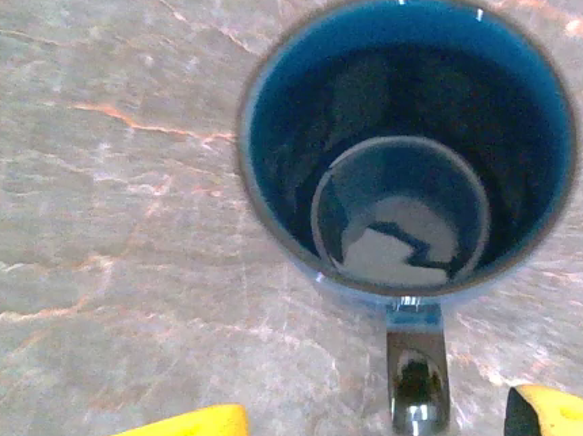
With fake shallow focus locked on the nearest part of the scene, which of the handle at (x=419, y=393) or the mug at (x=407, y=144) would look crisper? the handle
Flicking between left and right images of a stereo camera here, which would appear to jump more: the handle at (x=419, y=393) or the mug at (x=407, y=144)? the handle
